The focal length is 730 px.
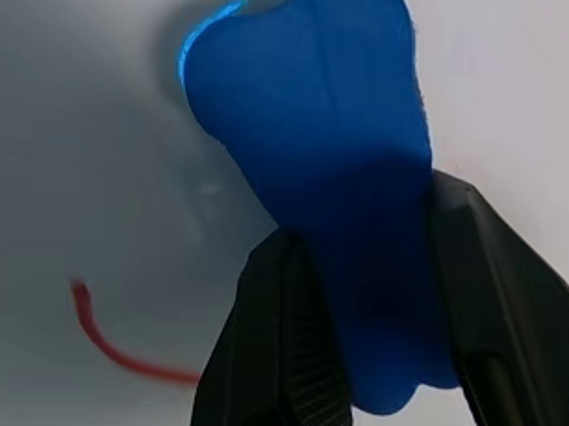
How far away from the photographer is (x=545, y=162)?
0.154m

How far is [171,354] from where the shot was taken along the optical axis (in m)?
0.177

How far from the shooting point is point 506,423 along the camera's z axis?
80mm

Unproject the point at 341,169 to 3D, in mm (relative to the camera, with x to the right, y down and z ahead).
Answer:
(10, -8, 128)

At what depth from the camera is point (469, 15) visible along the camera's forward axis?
0.145 m

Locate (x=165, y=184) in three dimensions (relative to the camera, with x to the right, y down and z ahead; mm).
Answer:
(-26, -7, 163)

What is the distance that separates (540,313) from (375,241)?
0.043 metres

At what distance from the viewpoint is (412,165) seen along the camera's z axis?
12.7 cm

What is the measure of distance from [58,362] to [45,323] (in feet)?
0.034

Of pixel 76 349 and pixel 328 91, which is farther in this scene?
pixel 76 349

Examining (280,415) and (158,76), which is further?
(158,76)

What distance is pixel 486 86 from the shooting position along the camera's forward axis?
14.9 cm

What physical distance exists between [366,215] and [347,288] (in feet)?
0.047

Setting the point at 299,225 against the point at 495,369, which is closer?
the point at 495,369

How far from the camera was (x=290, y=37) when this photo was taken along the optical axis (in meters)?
0.122

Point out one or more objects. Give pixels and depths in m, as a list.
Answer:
- blue eraser [314, 126]: 0.127 m
- red stroke [110, 349]: 0.178 m

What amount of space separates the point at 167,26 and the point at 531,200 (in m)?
0.086

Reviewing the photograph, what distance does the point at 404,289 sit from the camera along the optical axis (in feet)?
0.437
